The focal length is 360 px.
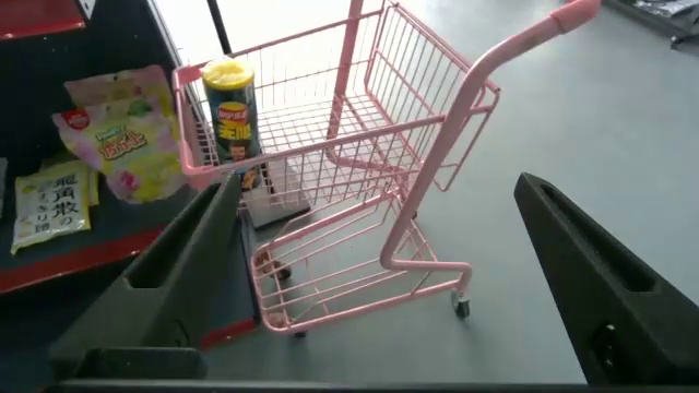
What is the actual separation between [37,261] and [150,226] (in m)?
0.196

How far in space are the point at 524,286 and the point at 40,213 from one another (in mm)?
1284

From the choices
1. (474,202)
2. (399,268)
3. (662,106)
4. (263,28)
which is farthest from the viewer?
(263,28)

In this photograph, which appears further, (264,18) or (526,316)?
(264,18)

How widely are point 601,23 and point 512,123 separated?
1276 mm

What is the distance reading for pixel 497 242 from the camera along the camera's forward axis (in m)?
1.265

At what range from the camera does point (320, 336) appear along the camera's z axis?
1.058 m

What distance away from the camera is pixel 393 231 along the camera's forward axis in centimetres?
69.1

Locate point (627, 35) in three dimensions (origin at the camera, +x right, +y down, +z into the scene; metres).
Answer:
(1.688, -0.971, 2.158)

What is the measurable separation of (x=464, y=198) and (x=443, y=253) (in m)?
0.271

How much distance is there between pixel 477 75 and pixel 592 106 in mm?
1677

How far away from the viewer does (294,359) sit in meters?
1.016

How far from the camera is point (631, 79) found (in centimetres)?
187.8

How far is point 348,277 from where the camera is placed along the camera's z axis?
117.9 cm

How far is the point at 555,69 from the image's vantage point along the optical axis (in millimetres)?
1934

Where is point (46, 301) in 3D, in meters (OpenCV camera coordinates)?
(-0.859, 0.302, 1.023)

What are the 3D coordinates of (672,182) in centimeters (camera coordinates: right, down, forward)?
(131.2, -5.4, 144.6)

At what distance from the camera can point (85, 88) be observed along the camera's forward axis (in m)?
0.682

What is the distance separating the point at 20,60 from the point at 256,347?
2.808 feet

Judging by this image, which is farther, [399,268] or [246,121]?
[399,268]

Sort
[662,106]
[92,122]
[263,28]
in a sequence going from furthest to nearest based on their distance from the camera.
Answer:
[263,28] > [662,106] > [92,122]

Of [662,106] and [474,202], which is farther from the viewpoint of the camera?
[662,106]

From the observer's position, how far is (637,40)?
212.2 centimetres
